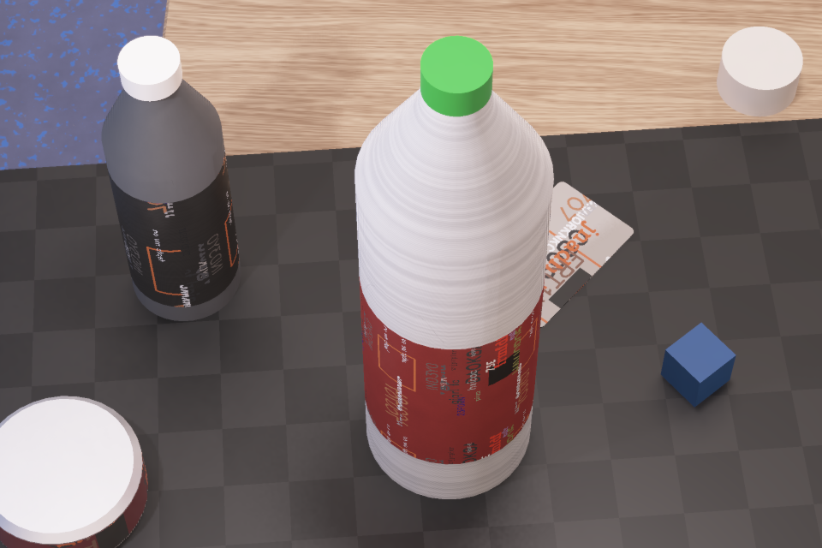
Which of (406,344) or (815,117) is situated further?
(815,117)

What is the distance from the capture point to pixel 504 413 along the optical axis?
103.3cm

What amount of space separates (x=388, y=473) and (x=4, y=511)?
199 millimetres

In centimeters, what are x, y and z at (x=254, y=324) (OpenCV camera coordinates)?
(-8.6, 2.8, 115.2)

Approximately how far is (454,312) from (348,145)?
0.993 feet

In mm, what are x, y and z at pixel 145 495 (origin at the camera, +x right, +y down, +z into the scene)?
(-138, 115, 1086)

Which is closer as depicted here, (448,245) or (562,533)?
(448,245)

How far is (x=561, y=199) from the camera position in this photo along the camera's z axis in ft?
3.923

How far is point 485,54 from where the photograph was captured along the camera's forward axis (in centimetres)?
85.8

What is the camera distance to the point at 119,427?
1078 millimetres

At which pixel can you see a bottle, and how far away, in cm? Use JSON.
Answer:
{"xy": [170, 186], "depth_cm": 104.5}

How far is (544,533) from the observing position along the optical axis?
3.555 ft

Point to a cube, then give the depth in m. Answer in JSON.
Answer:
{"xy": [698, 364], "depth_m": 1.107}

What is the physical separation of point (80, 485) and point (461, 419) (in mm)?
200

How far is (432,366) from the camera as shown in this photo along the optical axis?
0.978 m

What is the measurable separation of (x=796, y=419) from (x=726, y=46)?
9.35 inches

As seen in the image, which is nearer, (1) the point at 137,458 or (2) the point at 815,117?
(1) the point at 137,458

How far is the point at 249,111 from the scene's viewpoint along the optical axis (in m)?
1.232

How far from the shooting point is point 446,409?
101.2 cm
